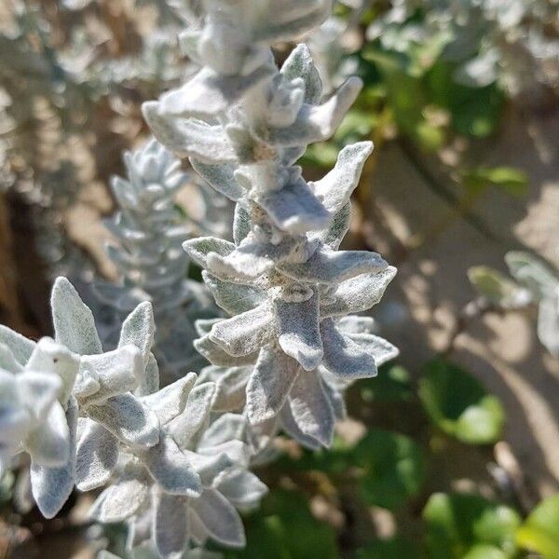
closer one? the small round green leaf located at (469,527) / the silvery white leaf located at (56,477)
The silvery white leaf.
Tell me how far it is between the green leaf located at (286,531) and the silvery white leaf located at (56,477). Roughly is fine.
About 128 mm.
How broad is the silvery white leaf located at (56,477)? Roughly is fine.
About 8 mm.
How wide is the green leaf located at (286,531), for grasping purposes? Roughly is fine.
About 26 mm.
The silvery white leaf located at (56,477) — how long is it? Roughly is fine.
About 22 mm.
